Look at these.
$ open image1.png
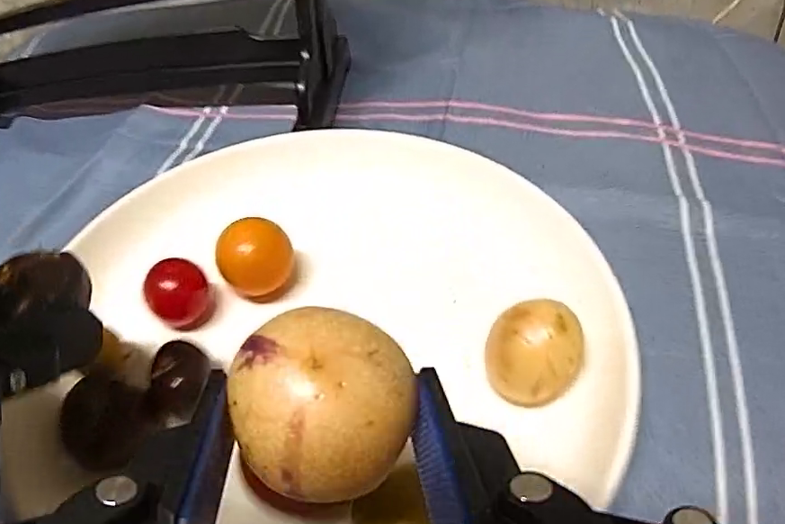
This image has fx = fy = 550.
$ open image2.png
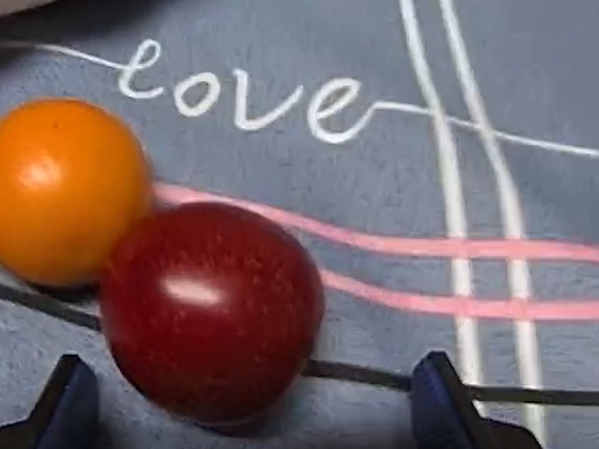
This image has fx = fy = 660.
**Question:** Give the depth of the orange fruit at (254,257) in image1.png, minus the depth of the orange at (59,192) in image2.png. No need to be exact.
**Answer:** 5 inches.

